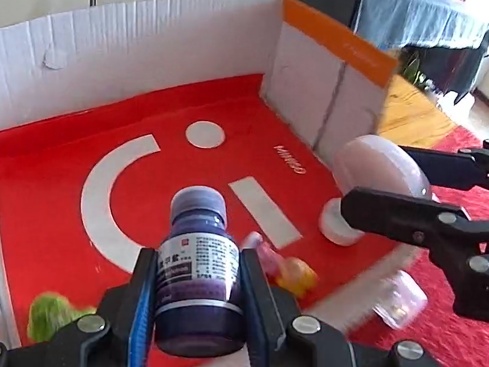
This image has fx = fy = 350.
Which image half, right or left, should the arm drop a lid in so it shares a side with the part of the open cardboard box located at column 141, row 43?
left
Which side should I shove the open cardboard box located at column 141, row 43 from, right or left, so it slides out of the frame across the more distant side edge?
left
